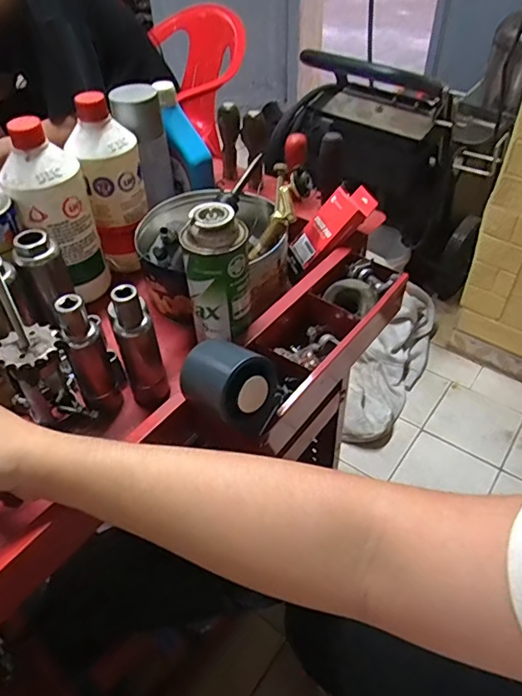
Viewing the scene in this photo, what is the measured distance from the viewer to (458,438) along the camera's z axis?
1346mm

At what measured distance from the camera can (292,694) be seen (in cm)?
96.6

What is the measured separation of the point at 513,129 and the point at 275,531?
114.5 cm

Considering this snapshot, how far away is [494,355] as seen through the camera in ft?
4.94

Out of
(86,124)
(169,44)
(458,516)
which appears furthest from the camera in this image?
(169,44)

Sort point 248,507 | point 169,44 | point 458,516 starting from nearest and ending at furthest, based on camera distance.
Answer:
point 458,516
point 248,507
point 169,44

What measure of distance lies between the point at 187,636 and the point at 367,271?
0.70 meters

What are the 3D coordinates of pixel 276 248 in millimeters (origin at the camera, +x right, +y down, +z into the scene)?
(19, -123, 644)

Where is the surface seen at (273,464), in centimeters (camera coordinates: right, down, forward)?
(0.8, 8.2, 36.7)

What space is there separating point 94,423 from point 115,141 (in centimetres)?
34.0

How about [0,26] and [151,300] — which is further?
[0,26]

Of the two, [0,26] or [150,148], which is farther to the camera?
[0,26]

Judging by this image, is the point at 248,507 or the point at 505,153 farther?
the point at 505,153

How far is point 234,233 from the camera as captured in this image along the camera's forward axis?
502mm

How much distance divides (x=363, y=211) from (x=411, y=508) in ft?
1.46

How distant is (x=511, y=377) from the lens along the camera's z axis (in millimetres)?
1504

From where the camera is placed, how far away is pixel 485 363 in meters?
1.53

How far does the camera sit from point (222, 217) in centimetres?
50.2

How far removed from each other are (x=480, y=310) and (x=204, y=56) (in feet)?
3.98

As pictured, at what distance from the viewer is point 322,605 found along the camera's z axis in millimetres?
348

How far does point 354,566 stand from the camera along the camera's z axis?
329 mm

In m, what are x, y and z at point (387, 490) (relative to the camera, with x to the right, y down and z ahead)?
(0.082, 0.093, 0.338)

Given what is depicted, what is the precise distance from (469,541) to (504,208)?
114.9 cm
